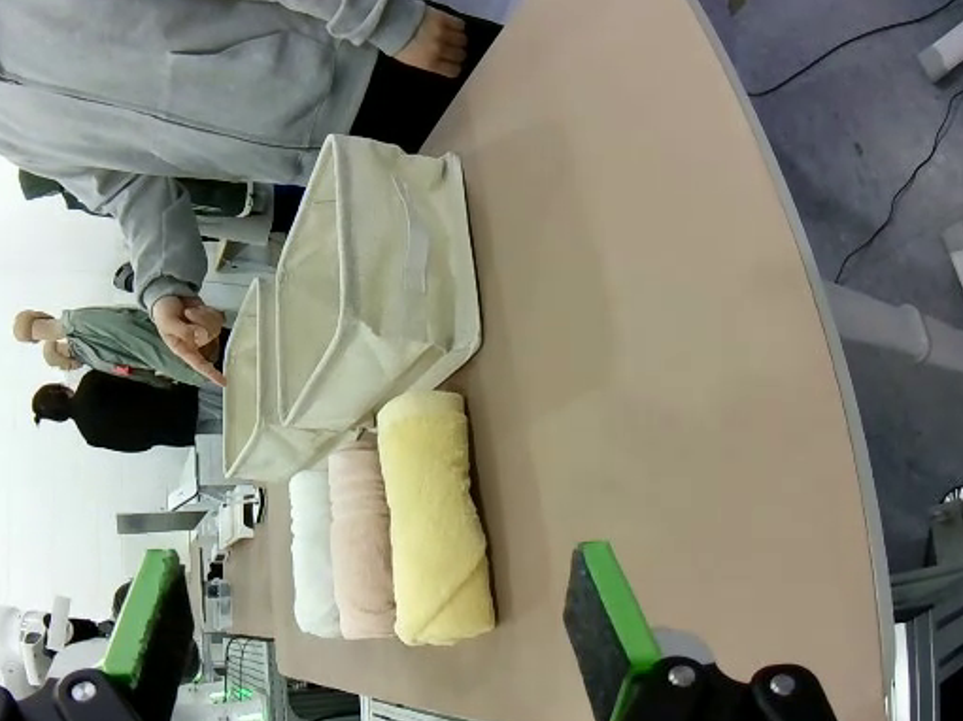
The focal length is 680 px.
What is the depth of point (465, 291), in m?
0.595
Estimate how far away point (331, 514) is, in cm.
80.4
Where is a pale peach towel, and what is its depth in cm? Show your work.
Position in the image: (361, 561)
Edge pixels: (353, 444), (366, 638)
Span in the image = sqrt((366 - 353)^2 + (638 - 444)^2) = 194 px
Real span: about 20.7 cm
Distance = focal length * real span / span in the image = 680 * 20.7 / 194 = 72.6 cm
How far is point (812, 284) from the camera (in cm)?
29.2
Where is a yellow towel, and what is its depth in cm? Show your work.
Position in the image: (440, 569)
Edge pixels: (425, 393), (447, 644)
Span in the image = sqrt((447 - 425)^2 + (644 - 393)^2) = 252 px
Real span: about 21.0 cm
Distance = focal length * real span / span in the image = 680 * 21.0 / 252 = 56.7 cm
